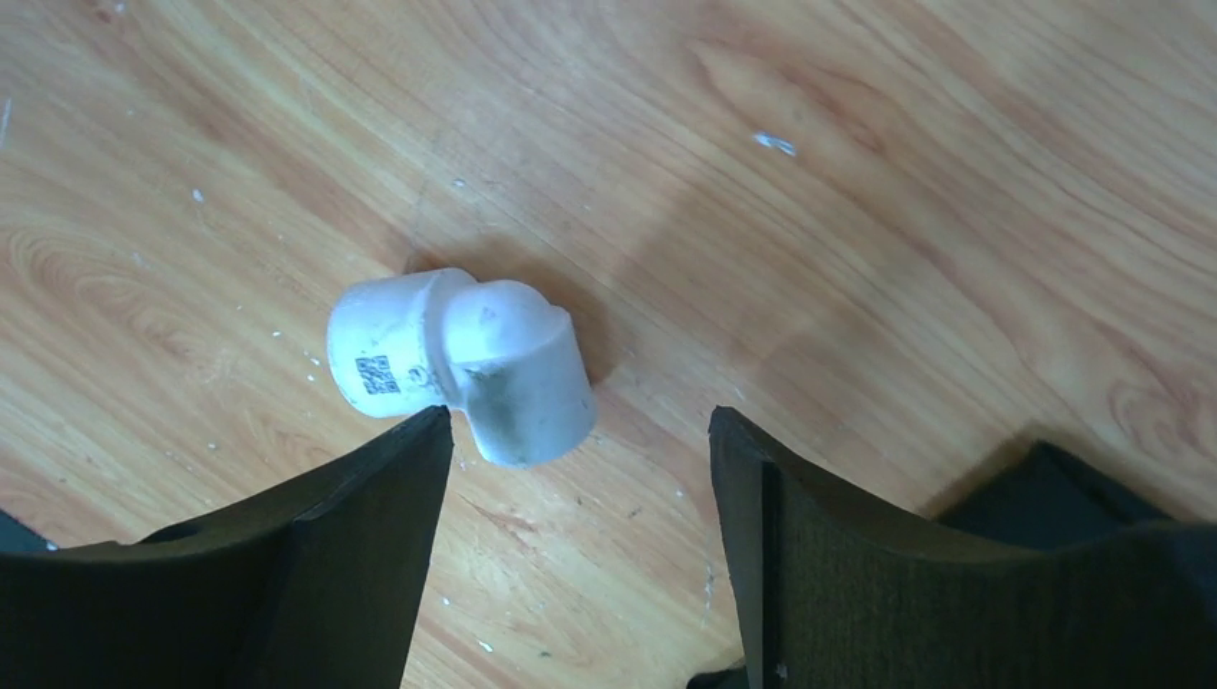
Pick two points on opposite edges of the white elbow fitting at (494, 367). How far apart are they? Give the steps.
Actual size ~ 7.1 cm
Edges: (333, 306), (594, 406)
Size in pixels = sqrt((594 - 333)**2 + (406 - 306)**2) = 280 px
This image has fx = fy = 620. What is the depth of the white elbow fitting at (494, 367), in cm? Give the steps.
Distance from the camera = focal length * actual size / size in pixels = 620 * 7.1 / 280 = 15.7 cm
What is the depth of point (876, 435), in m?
0.16
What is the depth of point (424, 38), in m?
0.15
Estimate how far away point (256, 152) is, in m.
0.17
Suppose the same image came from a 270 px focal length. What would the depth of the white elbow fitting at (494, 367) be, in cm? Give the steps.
Distance from the camera = focal length * actual size / size in pixels = 270 * 7.1 / 280 = 6.8 cm
